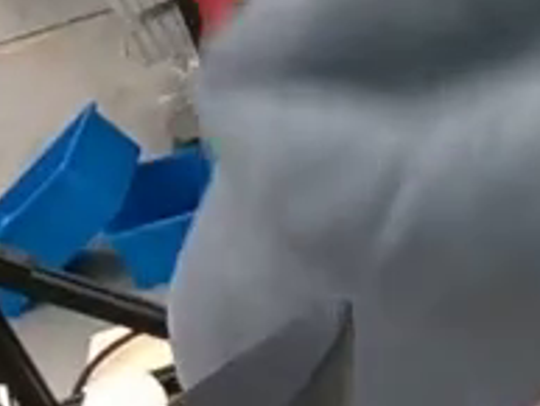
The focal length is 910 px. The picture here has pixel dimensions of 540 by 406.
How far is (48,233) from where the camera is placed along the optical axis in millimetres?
2603

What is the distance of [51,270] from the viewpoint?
0.746m

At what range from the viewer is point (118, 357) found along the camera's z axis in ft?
3.017

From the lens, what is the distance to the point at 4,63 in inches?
189.49

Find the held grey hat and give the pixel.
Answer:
(451, 228)

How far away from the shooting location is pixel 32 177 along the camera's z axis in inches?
106.42

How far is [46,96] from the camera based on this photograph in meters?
4.184

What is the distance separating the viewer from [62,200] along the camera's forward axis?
2.572 m
